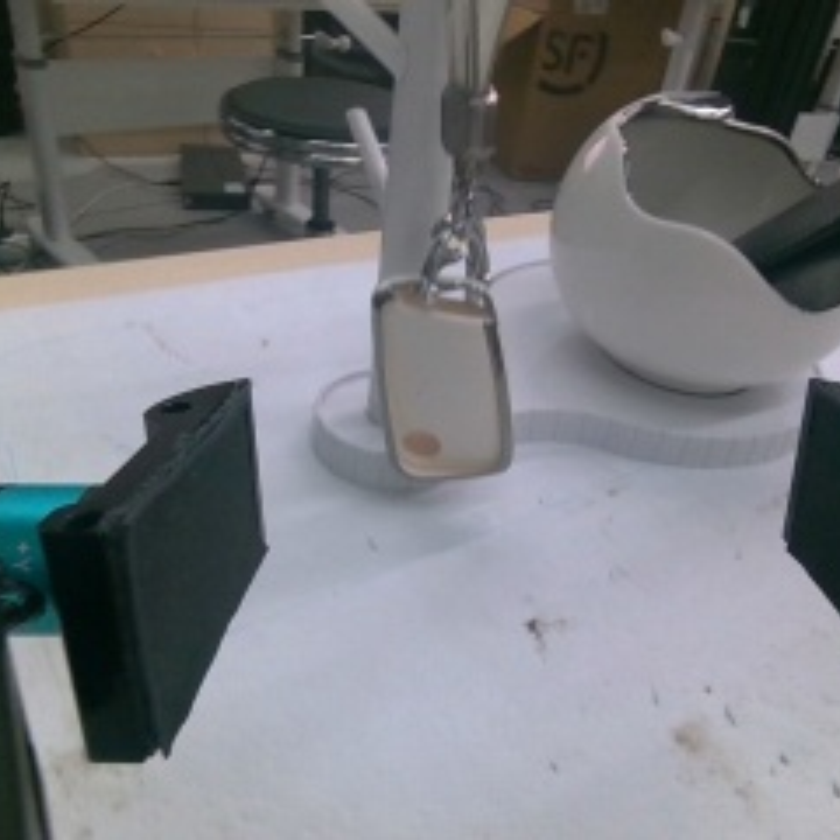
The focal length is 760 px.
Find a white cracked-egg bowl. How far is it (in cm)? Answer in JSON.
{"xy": [698, 264], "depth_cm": 26.5}
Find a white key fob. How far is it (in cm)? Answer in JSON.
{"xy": [442, 379], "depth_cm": 23.1}
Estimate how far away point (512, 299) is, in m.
0.378
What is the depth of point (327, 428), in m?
0.267
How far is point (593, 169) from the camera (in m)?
0.292
